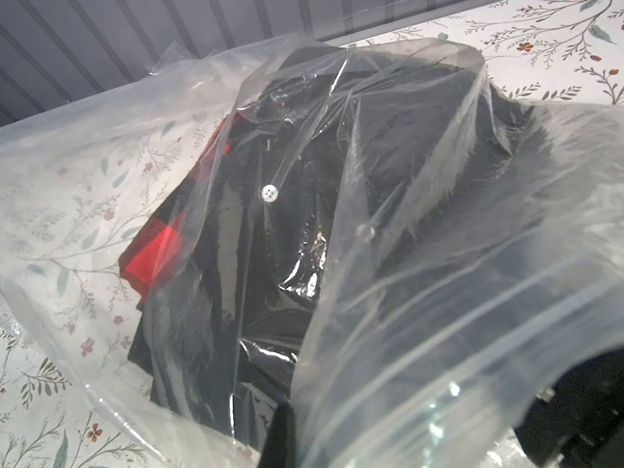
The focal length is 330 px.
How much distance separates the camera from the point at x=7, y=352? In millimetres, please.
349 mm.

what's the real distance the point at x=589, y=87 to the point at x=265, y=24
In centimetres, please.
Around 37.6 cm.

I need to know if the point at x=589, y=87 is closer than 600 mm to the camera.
Yes

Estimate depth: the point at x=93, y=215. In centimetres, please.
Close to 41.7 cm.

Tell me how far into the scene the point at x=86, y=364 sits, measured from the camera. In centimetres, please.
Around 32.6 cm.

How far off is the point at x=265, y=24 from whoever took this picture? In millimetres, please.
The point at x=265, y=24 sits about 444 mm away.

